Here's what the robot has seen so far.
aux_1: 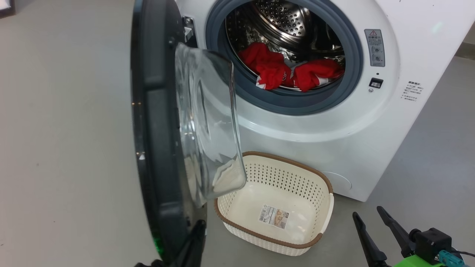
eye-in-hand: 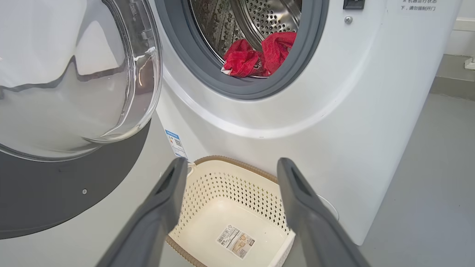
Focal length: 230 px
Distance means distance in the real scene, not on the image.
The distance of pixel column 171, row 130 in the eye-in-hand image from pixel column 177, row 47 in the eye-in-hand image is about 287 mm.
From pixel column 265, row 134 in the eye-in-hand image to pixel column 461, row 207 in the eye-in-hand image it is 539 mm.
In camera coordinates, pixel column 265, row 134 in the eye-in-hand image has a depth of 474 mm.
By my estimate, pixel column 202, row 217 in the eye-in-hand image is 619 mm from the camera.
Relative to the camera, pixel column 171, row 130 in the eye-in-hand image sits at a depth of 714 mm.
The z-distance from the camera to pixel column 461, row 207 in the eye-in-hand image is 561 mm.
